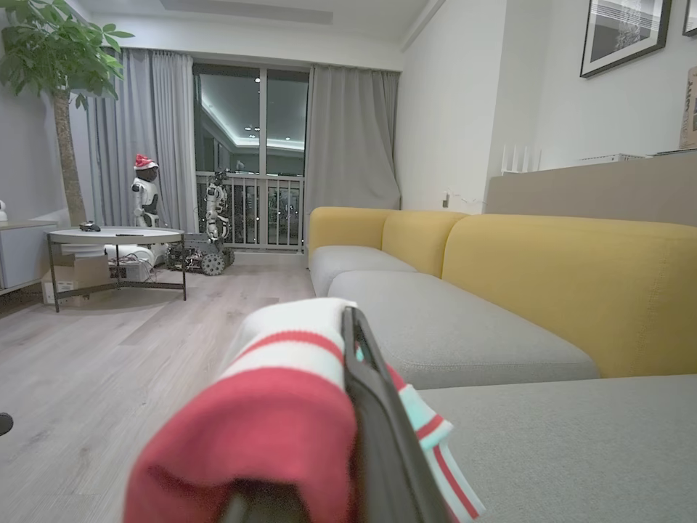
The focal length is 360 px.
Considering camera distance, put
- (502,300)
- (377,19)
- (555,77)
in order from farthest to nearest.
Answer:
(377,19) > (555,77) > (502,300)

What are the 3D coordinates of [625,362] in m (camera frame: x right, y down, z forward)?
(0.667, 0.243, 0.893)

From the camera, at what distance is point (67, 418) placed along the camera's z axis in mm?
1080

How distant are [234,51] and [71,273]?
267.2cm

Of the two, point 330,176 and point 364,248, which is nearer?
point 364,248

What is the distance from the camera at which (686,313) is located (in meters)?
0.844

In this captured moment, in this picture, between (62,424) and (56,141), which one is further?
(56,141)

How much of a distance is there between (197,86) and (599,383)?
425.2 centimetres

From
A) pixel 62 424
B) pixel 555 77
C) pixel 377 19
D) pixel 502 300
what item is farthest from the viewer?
pixel 377 19

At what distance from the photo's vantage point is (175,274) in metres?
3.164

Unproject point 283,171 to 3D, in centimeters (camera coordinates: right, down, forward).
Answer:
(-72.4, -100.4, 401.7)

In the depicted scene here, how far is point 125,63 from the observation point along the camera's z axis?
10.823 ft

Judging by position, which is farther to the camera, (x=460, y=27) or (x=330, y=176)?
(x=330, y=176)

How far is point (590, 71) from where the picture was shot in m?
1.773

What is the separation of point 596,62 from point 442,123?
3.652 ft

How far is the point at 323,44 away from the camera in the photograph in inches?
143.84

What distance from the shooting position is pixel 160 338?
1.740 meters

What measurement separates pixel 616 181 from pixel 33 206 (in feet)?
10.975

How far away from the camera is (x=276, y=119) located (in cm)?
395.4

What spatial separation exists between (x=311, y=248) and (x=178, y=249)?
1284 millimetres

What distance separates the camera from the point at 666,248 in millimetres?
864

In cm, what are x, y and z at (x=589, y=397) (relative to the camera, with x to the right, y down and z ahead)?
(44.7, 25.4, 68.8)

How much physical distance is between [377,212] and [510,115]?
48.78 inches
